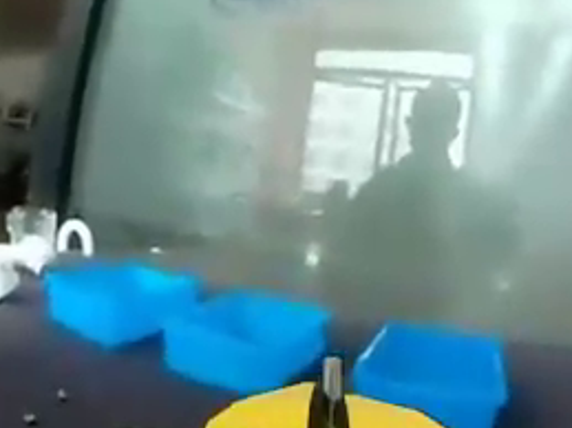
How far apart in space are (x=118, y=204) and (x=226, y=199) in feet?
0.843

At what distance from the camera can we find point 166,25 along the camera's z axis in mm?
853

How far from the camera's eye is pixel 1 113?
4.066ft

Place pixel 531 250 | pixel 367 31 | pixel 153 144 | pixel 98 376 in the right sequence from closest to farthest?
pixel 98 376 < pixel 531 250 < pixel 367 31 < pixel 153 144

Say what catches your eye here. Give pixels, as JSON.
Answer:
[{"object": "frosted glass wall", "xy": [495, 91]}]

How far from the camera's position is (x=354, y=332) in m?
0.622

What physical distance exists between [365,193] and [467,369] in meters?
0.336

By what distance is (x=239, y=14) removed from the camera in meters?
0.787

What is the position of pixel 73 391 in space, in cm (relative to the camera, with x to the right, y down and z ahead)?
(-17.6, 14.7, 33.8)

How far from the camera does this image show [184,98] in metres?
0.834

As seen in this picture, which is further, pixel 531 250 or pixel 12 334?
pixel 531 250

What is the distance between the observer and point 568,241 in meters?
0.586

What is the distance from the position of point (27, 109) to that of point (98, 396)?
110.6cm

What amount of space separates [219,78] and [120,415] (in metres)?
0.624

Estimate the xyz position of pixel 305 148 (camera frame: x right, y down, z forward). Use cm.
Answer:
(3.1, -10.3, 74.1)

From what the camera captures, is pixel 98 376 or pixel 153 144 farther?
pixel 153 144

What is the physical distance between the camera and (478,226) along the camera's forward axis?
0.638m

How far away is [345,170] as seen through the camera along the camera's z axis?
0.716 metres
